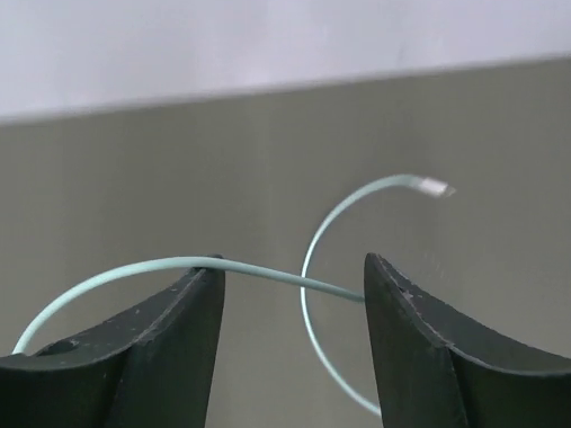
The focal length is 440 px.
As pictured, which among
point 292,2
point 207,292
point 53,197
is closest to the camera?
point 207,292

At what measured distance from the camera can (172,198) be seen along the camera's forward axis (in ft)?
1.11

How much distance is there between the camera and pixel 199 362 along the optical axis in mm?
114

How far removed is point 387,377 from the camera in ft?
0.36

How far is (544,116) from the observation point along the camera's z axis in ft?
1.13

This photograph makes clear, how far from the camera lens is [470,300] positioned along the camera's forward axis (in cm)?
32.2

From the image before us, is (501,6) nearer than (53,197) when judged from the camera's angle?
Yes

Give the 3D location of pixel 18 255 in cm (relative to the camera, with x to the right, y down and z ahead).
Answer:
(-19.7, 3.0, 33.2)

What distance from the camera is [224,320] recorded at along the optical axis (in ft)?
1.05

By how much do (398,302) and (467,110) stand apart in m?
0.29

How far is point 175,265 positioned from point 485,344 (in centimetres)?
27.1

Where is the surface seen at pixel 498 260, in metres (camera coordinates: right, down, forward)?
(0.161, 0.035, 0.326)

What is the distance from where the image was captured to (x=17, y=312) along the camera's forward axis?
325 mm

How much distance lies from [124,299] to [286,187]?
14.4 cm

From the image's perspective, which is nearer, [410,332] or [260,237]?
[410,332]

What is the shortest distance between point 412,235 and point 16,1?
28.8 centimetres

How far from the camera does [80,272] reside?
0.33m

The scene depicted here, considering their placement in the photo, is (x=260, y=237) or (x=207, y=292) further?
(x=260, y=237)

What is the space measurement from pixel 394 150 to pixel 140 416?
0.989 feet

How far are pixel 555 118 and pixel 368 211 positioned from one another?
17.4 centimetres

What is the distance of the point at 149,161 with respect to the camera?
0.34 metres

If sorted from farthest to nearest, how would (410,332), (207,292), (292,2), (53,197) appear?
(53,197)
(292,2)
(207,292)
(410,332)

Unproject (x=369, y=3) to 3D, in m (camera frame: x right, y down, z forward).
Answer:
(0.053, -0.131, 0.269)
